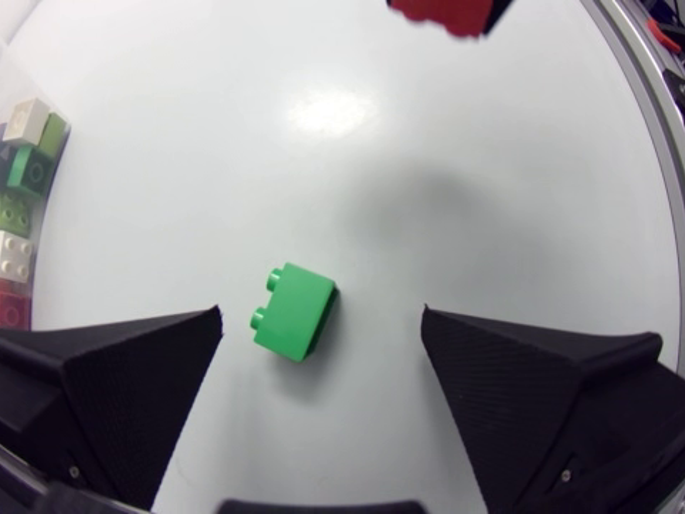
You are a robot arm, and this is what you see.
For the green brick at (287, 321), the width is 21 mm.
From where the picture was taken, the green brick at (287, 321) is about 110 mm away.
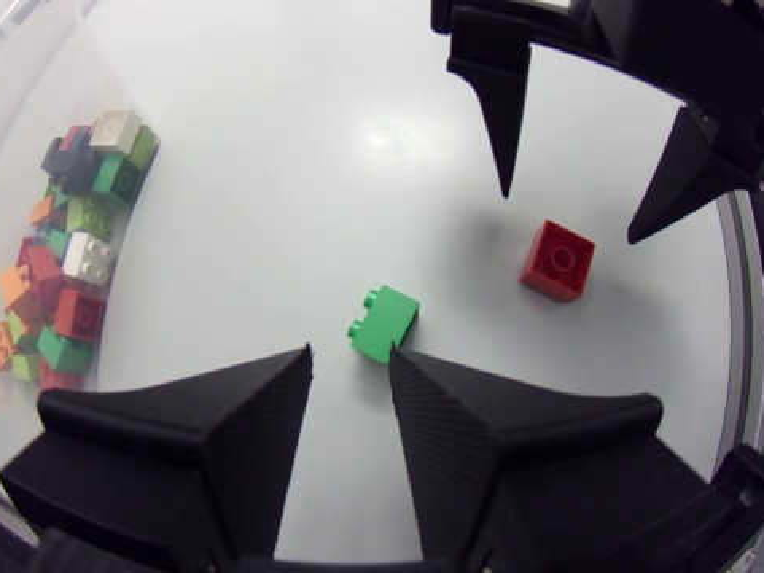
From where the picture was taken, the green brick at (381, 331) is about 157 mm away.
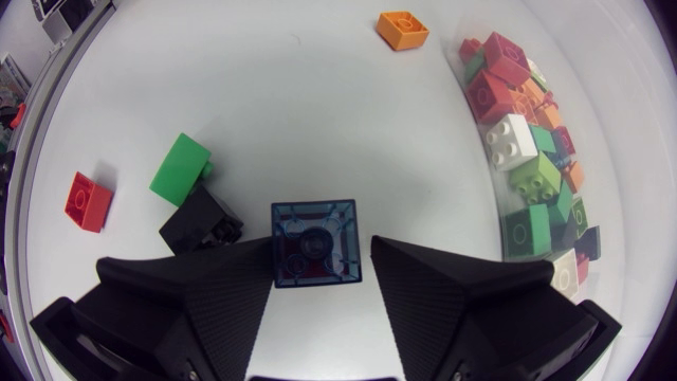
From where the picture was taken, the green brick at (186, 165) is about 100 mm away.
